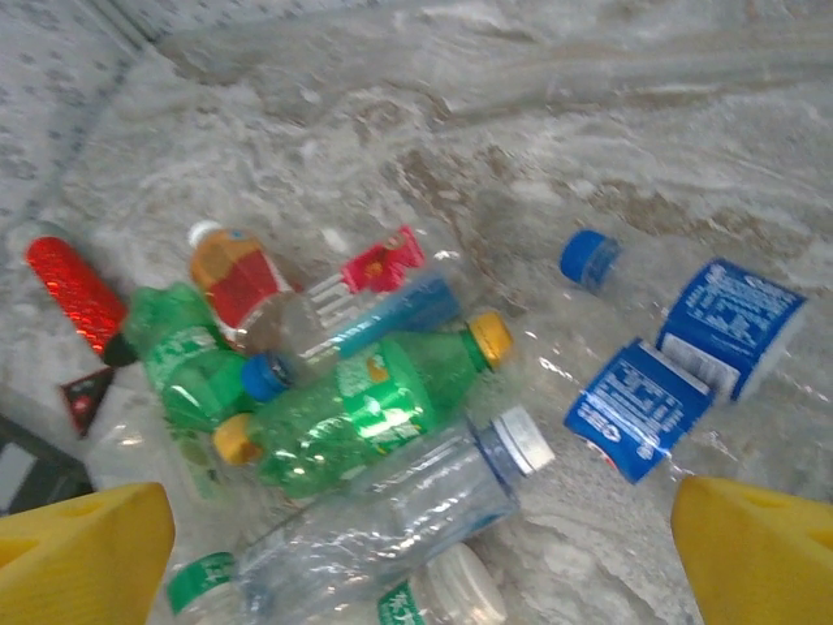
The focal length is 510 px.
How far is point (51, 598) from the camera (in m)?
0.065
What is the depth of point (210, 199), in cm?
48.1
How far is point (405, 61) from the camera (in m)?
0.454
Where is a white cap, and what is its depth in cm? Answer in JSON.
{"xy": [516, 429], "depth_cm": 24.7}
